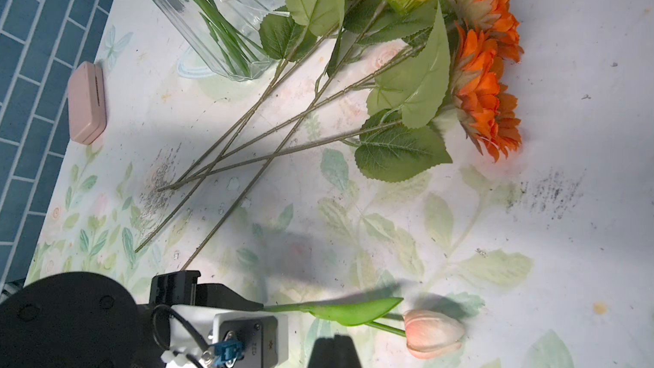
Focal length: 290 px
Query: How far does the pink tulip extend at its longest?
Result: around 4.9 centimetres
